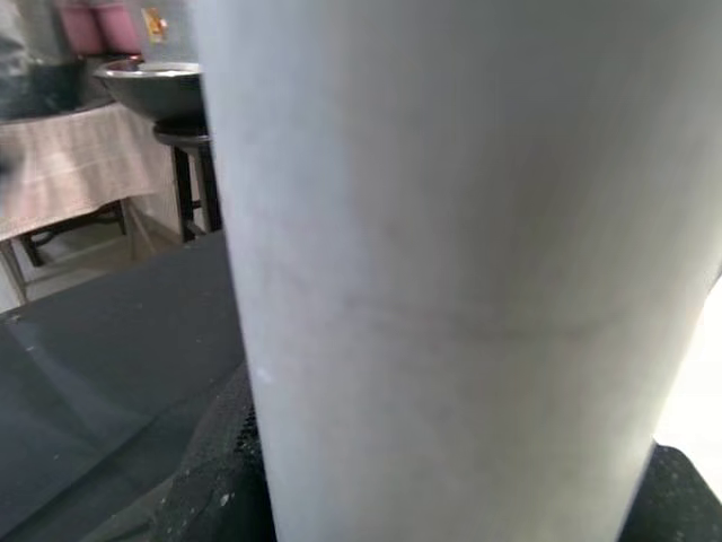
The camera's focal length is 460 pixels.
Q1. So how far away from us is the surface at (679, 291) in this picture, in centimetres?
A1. 5.2 cm

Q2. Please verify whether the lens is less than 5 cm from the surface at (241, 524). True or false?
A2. false

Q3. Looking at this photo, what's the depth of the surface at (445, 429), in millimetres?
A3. 55 mm

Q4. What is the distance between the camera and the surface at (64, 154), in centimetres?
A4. 95.8 cm

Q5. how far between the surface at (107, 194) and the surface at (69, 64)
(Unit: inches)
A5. 11.0 in

